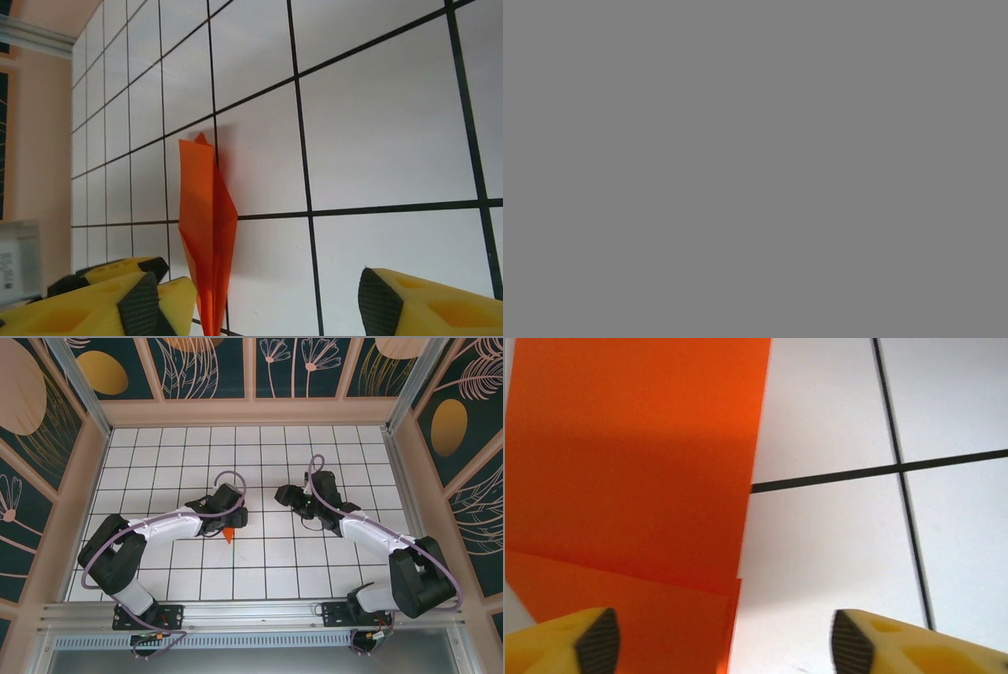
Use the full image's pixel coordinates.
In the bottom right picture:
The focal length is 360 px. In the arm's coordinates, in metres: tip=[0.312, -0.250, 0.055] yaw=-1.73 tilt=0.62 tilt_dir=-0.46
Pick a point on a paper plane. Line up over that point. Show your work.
Paper plane: pixel (632, 449)
Where the gripper would land: (700, 598)
Gap right in the picture ≈ -0.027 m
Gap up in the picture ≈ 0.057 m
Picture right, in the arm's axes = (cos(yaw), sin(yaw)) = (cos(-1.73), sin(-1.73)) = (-0.159, -0.987)
Picture up, in the arm's axes = (-sin(yaw), cos(yaw)) = (0.987, -0.159)
Move = gap right · picture right + gap up · picture up = -0.027 · (-0.159, -0.987) + 0.057 · (0.987, -0.159) = (0.061, 0.018) m
Target = tip + move = (0.312, -0.250) + (0.061, 0.018) = (0.373, -0.232) m
Distance to move = √(0.061² + 0.018²) = 0.064 m
Already lined up (within 0.02 m)? 0.064 ≥ 0.02, so no
